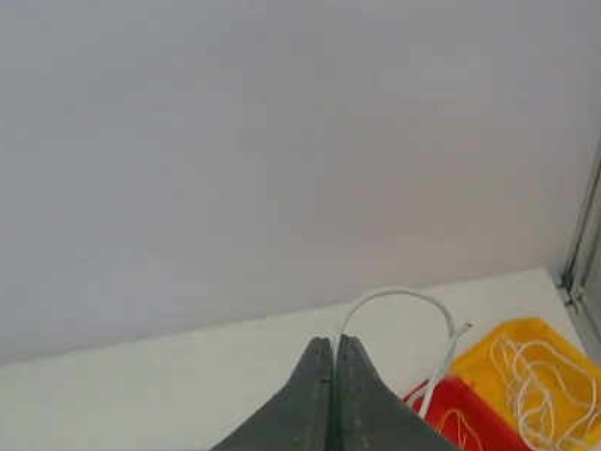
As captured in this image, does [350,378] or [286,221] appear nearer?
[350,378]

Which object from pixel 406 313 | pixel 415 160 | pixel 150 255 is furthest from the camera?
pixel 406 313

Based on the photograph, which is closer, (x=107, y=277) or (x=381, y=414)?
(x=381, y=414)

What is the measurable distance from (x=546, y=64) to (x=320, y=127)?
232 mm

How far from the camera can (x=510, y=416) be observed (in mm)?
590

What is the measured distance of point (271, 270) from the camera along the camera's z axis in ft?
2.441

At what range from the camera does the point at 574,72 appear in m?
0.580

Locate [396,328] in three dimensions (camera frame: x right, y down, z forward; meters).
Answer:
(0.128, 0.137, 0.756)

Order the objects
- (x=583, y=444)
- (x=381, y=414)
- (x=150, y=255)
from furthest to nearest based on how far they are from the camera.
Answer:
1. (x=150, y=255)
2. (x=583, y=444)
3. (x=381, y=414)

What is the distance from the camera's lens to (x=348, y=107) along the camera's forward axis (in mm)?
589

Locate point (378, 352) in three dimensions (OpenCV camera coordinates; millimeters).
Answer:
(96, 155, 694)

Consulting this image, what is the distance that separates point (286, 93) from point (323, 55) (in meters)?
0.051

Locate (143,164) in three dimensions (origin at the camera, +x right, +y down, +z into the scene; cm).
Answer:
(-16.1, -6.1, 61.8)

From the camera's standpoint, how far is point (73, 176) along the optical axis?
0.622m

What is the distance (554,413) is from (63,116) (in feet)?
1.888

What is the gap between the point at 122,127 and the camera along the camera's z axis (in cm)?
58.6

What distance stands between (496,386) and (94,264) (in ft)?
1.610

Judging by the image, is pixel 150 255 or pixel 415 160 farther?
pixel 150 255

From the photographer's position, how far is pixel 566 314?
72.7 centimetres

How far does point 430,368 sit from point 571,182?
28.3 cm

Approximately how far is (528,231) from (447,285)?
13.2 centimetres

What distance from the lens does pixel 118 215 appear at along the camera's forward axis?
2.169ft

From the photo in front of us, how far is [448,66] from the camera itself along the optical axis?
22.29 inches
